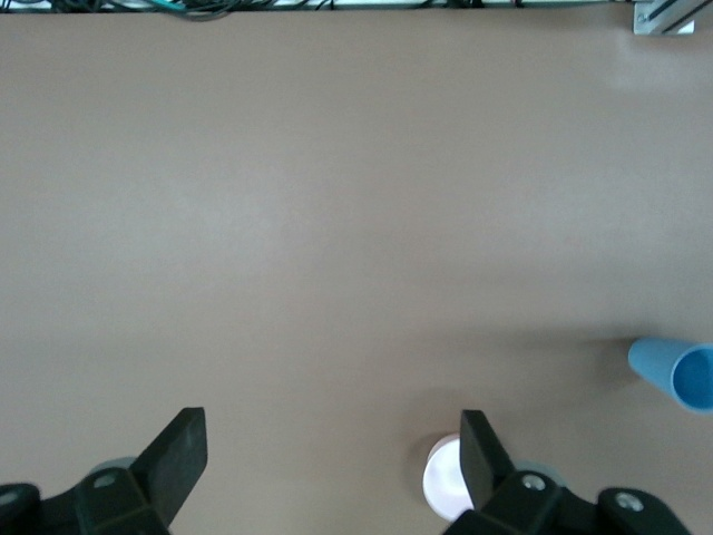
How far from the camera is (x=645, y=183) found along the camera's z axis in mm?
598

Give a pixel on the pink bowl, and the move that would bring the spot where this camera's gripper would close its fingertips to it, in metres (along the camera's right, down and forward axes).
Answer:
(443, 494), offset (0.130, 0.255, 0.449)

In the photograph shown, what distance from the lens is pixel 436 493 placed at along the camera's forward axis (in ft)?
1.996

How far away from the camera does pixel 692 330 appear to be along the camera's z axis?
610 millimetres

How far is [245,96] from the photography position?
0.597 metres

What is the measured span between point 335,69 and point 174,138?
0.245 meters

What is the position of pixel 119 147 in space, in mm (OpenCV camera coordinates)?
(-338, -175, 603)

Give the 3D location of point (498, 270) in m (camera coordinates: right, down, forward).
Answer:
(0.195, -0.003, 0.608)

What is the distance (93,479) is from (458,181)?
0.564m

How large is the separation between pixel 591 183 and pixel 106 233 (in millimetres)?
687

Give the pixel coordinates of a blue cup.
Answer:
(675, 373)

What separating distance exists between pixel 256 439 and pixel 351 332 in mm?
210

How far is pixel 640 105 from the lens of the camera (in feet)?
1.943

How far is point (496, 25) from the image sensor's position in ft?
1.929

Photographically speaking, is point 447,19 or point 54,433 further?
point 54,433

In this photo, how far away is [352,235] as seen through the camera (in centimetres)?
60.7

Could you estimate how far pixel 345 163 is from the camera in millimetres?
601
